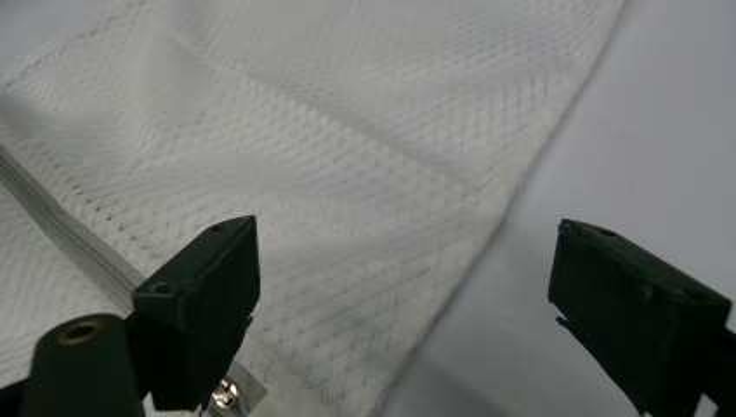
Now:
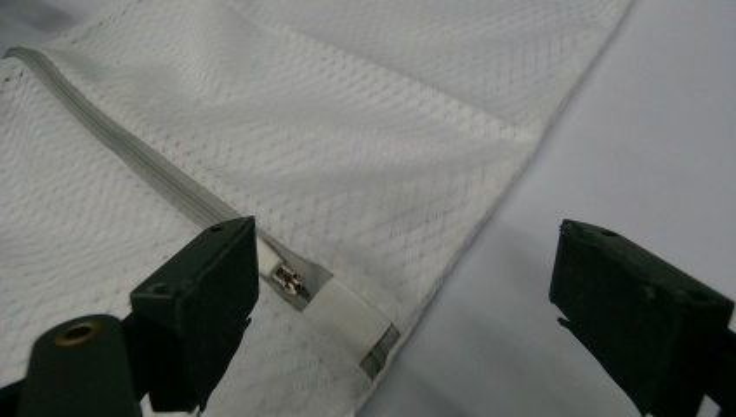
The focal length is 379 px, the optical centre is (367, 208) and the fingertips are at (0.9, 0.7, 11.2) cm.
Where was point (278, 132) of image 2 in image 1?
[220, 202]
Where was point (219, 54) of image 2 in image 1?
[163, 102]
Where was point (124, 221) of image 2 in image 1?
[47, 311]
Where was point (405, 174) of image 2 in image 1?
[355, 254]
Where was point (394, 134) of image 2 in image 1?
[346, 203]
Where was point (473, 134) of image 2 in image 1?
[432, 202]
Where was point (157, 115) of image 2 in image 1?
[90, 180]
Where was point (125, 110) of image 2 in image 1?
[56, 174]
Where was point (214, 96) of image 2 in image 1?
[155, 154]
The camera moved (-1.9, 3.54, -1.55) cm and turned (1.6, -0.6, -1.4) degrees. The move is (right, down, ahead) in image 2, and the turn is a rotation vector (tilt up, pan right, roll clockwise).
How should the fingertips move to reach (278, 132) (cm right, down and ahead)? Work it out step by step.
In image 1: (220, 202)
Lens distortion: small
Corrected for the turn = (220, 202) rotated by (-1.6, 0.6, 1.4) degrees = (225, 209)
Parallax in y = 209 - 132 = 77 px
Pixels from centre = 209 - 208 = 1 px
Depth = (focal length * move down - pixels from centre * move ahead) / parallax = (379 * 3.54 - 1 * (-1.55)) / 77 = (1341.66 - (-1.55)) / 77 = 1343.21 / 77 = 17.4 cm
Right of the camera = (x - centre x) * depth / focal length = (278 - 367) * 17.4 / 379 = -4.1 cm
Down from the camera = (y - centre y) * depth / focal length = (132 - 208) * 17.4 / 379 = -3.5 cm
Offset = (right, down, depth) - fingertips = (-4.1, -3.5, 17.4) - (0.9, 0.7, 11.2) = (-5.0, -4.2, 6.2) cm
Between the fingers? no
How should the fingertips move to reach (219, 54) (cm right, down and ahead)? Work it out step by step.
In image 1: (163, 102)
Lens distortion: small
Corrected for the turn = (163, 102) rotated by (-1.6, 0.6, 1.4) degrees = (172, 109)
Parallax in y = 109 - 54 = 55 px
Pixels from centre = 109 - 208 = -99 px
Depth = (focal length * move down - pixels from centre * move ahead) / parallax = (379 * 3.54 - (-99) * (-1.55)) / 55 = (1341.66 - 153.45) / 55 = 1188.21 / 55 = 21.6 cm
Right of the camera = (x - centre x) * depth / focal length = (219 - 367) * 21.6 / 379 = -8.4 cm
Down from the camera = (y - centre y) * depth / focal length = (54 - 208) * 21.6 / 379 = -8.8 cm
Offset = (right, down, depth) - fingertips = (-8.4, -8.8, 21.6) - (0.9, 0.7, 11.2) = (-9.3, -9.5, 10.4) cm
Between the fingers? no
